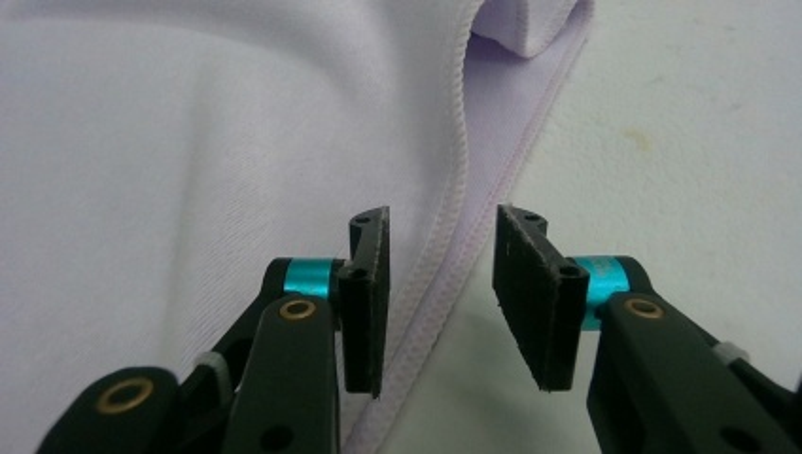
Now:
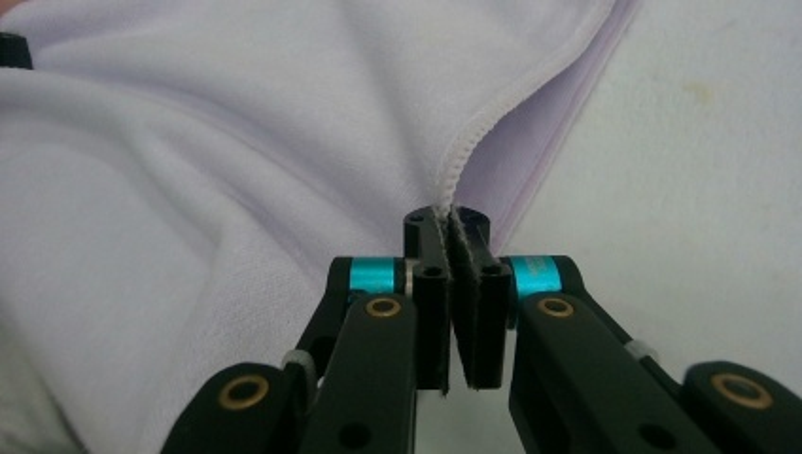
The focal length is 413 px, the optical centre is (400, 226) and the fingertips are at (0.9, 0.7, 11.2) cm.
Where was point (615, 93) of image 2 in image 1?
[562, 135]
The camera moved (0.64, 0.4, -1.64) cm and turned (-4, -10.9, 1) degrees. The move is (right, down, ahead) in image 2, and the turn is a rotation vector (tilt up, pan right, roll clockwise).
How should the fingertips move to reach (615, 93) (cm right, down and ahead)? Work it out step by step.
In image 1: (562, 135)
Lens distortion: small
Corrected for the turn = (562, 135) rotated by (4, 10.9, -1) degrees = (664, 89)
Parallax in x = 664 − 615 = 49 px
Pixels from centre = 664 − 400 = 264 px
Depth = (focal length × move right − pixels from centre × move ahead) / parallax = (413 × 0.64 − 264 × (-1.64)) / 49 = (264.32 − (-432.96)) / 49 = 697.28 / 49 = 14.2 cm
Right of the camera = (x − centre x) × depth / focal length = (615 − 400) × 14.2 / 413 = 7.4 cm
Down from the camera = (y − centre y) × depth / focal length = (93 − 226) × 14.2 / 413 = -4.6 cm
From the fingertips = (right, down, depth) − fingertips = (7.4, -4.6, 14.2) − (0.9, 0.7, 11.2) = (6.5, -5.3, 3.0) cm
Would the fingertips close on that exact spot? no
